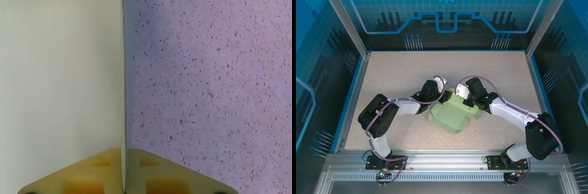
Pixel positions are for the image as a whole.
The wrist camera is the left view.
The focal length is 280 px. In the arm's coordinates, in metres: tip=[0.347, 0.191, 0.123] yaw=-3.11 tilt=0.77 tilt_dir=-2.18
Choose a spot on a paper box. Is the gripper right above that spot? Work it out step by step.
Paper box: at (42, 64)
Where the gripper would land: (86, 147)
Error right in the image: about -0.016 m
Error up in the image: about 0.039 m
Image right, in the arm's axes = (cos(yaw), sin(yaw)) = (cos(-3.11), sin(-3.11)) = (-1.000, -0.032)
Image up, in the arm's axes = (-sin(yaw), cos(yaw)) = (0.032, -1.000)
Move = error right * image right + error up * image up = -0.016 * (-1.000, -0.032) + 0.039 * (0.032, -1.000) = (0.017, -0.038) m
Goal = tip + move = (0.347, 0.191) + (0.017, -0.038) = (0.364, 0.153) m
Length of the move = sqrt(0.017^2 + (-0.038)^2) = 0.042 m
Lined up (within 0.02 m)? 0.042 >= 0.02, so no
